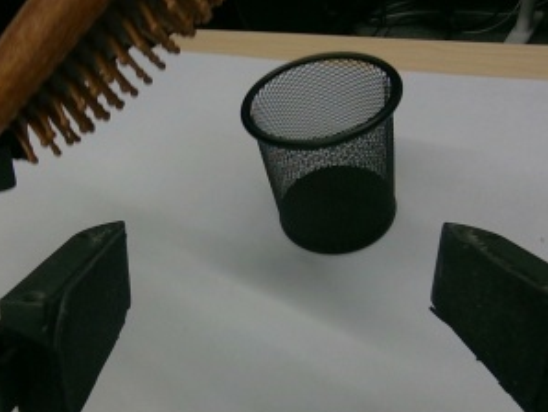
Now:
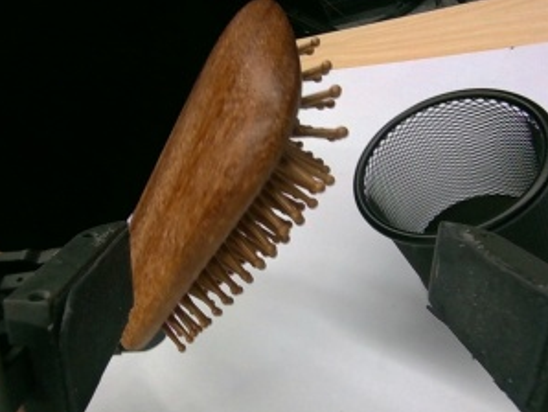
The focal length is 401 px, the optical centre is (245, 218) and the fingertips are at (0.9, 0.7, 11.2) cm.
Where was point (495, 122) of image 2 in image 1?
[366, 86]
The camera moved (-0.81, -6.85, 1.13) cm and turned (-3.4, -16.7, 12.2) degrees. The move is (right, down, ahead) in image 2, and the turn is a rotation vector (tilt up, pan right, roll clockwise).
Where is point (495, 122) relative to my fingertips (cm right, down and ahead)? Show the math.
Match in image 1: (366, 86)
Lens distortion: small
Corrected for the turn = (366, 86) rotated by (3.4, 16.7, -12.2) degrees = (474, -1)
Shift in y = -1 - 122 = -123 px
Pixels from centre = -1 - 218 = -219 px
Depth = (focal length · move down - pixels from centre · move ahead) / shift = (401 · (-6.85) - (-219) · 1.13) / (-123) = (-2746.85 - (-247.47)) / (-123) = -2499.38 / (-123) = 20.3 cm
Right of the camera = (x - centre x) · depth / focal length = (495 - 245) · 20.3 / 401 = 12.7 cm
Down from the camera = (y - centre y) · depth / focal length = (122 - 218) · 20.3 / 401 = -4.9 cm
From the fingertips = (right, down, depth) - fingertips = (12.7, -4.9, 20.3) - (0.9, 0.7, 11.2) = (11.8, -5.6, 9.1) cm
Between the fingers? no
